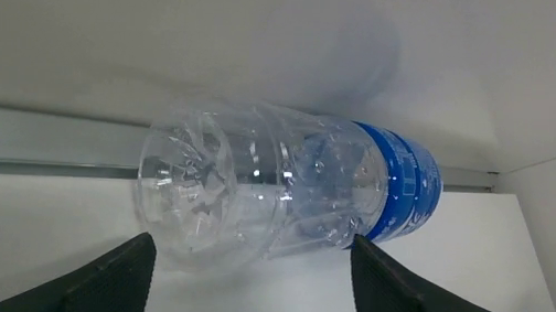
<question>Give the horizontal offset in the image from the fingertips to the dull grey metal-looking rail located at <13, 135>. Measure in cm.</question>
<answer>From here, 8.1 centimetres left.</answer>
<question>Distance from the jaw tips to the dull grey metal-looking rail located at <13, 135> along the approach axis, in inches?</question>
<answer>It's 1.0 inches.</answer>
